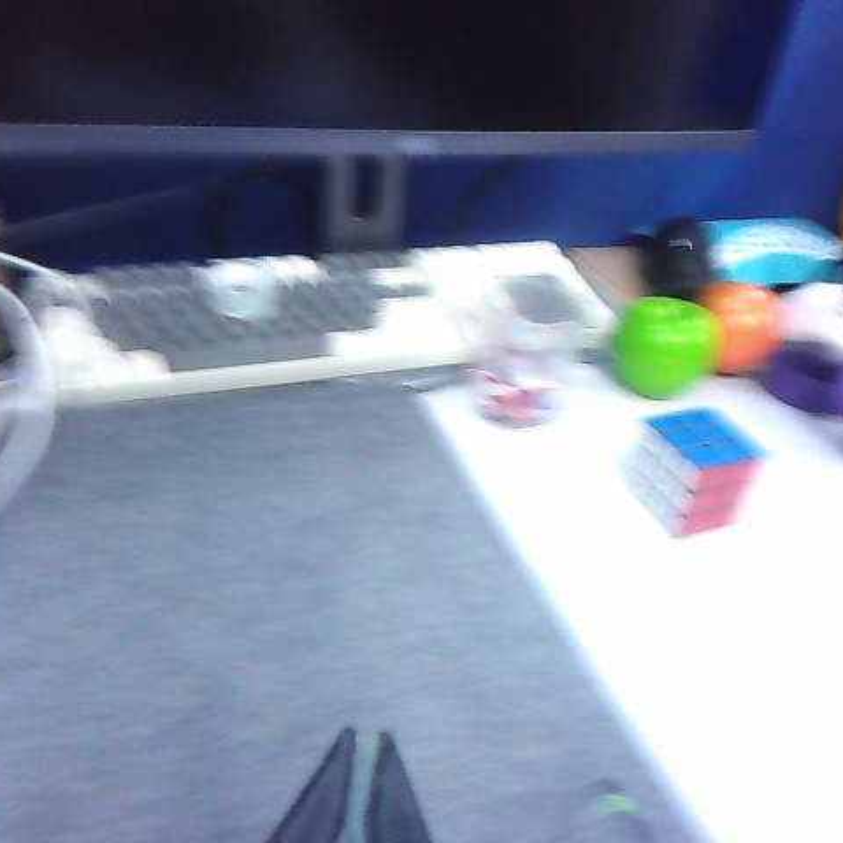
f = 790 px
What's the forward offset of the grey laptop sleeve at 220,599 from the fingertips along the tool axis? I need it in cm.
Answer: About 23.6 cm.
The grey laptop sleeve at 220,599, left or right of the fingertips, and how much? I need it in cm.
Answer: Left by 10.3 cm.
